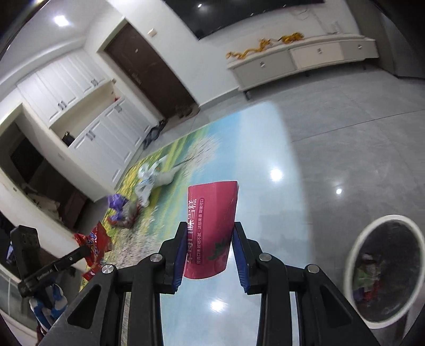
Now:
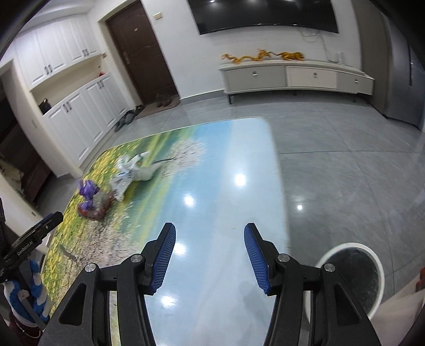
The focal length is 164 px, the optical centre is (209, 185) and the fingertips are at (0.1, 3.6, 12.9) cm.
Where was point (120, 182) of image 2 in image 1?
[143, 189]
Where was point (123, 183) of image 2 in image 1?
[146, 189]
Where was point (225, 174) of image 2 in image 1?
[239, 163]
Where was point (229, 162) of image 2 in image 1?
[242, 151]
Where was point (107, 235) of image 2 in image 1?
[137, 239]
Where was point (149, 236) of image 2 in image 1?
[172, 234]
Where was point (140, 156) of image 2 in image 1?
[158, 162]
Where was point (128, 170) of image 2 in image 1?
[148, 176]
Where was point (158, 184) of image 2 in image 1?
[178, 184]
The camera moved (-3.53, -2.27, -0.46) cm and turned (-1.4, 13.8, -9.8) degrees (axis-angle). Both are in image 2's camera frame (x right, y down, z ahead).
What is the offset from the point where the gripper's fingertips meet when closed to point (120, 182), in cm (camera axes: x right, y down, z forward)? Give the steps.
Same point in image 1: (143, 189)
Lens distortion: too large to triangulate
Depth by eye ≈ 28.1 cm
Right of the camera ≈ -17.1 cm
Down from the camera ≈ -0.6 cm
Offset = (right, down, depth) - fingertips = (-17.1, -0.6, 28.1) - (0.1, 3.6, 12.9) = (-17.2, -4.2, 15.2) cm
Between the fingers? no
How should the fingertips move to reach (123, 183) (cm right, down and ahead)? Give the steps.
Same point in image 1: (146, 189)
Lens distortion: too large to triangulate
Depth by eye ≈ 27.9 cm
Right of the camera ≈ -16.2 cm
Down from the camera ≈ -0.4 cm
Offset = (right, down, depth) - fingertips = (-16.2, -0.4, 27.9) - (0.1, 3.6, 12.9) = (-16.3, -4.0, 15.0) cm
Between the fingers? no
